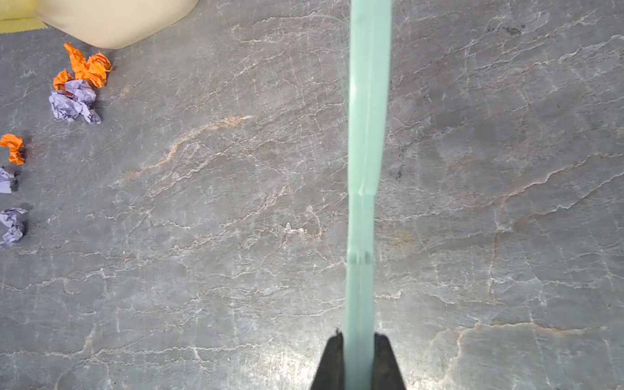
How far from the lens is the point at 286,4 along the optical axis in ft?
1.054

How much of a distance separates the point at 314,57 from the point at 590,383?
320 mm

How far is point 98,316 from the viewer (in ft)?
1.210

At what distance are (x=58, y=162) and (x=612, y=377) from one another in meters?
0.587

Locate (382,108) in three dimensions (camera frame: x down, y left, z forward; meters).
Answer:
(-0.021, -0.018, 0.076)

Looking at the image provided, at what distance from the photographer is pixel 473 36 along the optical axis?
9.31 inches

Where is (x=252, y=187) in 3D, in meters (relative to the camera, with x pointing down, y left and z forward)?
(-0.007, 0.054, 0.309)

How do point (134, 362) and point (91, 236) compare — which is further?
point (91, 236)

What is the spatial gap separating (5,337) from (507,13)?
0.624 meters

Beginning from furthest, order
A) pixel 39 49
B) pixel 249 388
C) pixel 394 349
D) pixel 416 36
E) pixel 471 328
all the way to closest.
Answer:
pixel 39 49
pixel 249 388
pixel 416 36
pixel 394 349
pixel 471 328

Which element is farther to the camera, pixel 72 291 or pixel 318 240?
pixel 72 291

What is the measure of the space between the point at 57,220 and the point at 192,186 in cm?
20.1

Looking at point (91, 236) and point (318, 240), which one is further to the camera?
point (91, 236)

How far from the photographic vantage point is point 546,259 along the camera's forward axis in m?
0.198

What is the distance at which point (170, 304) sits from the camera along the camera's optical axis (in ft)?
1.084

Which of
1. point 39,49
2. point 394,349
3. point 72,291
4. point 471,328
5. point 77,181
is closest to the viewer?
point 471,328

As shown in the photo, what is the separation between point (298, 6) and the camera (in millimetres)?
315

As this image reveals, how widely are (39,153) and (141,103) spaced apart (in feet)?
0.567

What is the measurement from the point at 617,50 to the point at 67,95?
1.875 ft

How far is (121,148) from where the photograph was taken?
0.393 meters

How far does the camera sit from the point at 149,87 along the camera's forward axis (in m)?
0.389

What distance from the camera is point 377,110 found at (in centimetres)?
7.6

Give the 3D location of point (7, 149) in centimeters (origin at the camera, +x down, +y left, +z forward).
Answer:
(-6.1, 41.2, 48.8)
